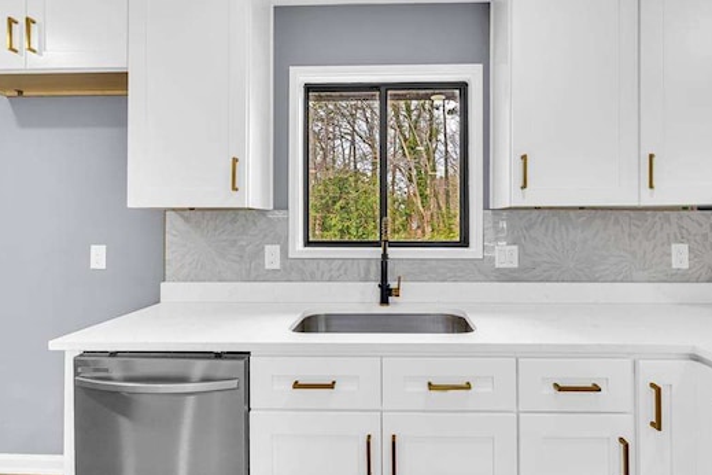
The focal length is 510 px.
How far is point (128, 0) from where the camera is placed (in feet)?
6.44

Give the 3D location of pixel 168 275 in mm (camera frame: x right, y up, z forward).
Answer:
(-861, -171, 2362)

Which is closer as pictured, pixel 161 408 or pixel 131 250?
pixel 161 408

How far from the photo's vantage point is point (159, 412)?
1.61 metres

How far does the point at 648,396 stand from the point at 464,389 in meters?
0.55

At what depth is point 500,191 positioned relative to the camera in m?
2.09

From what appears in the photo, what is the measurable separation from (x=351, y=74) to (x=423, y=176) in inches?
22.8

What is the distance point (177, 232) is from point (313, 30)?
1.12m

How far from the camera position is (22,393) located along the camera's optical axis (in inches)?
97.3

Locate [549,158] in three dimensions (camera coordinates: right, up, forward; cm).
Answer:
(74, 30, 190)

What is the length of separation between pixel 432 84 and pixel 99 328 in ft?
5.62

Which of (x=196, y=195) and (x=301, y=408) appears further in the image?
(x=196, y=195)

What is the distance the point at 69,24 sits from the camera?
77.9 inches

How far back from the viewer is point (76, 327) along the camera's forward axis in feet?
8.04

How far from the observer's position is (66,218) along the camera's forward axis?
2427 millimetres

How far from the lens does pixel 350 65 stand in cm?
229

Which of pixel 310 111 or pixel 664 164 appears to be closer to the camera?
pixel 664 164

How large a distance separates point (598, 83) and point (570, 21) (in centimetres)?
26

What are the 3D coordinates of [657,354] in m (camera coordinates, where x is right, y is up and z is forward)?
(0.92, -0.35, 1.53)

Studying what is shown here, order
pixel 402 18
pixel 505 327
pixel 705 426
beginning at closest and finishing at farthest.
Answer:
1. pixel 705 426
2. pixel 505 327
3. pixel 402 18

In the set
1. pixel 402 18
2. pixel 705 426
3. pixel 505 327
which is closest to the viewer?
pixel 705 426

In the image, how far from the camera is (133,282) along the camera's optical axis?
2.41 m

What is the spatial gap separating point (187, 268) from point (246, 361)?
900 millimetres
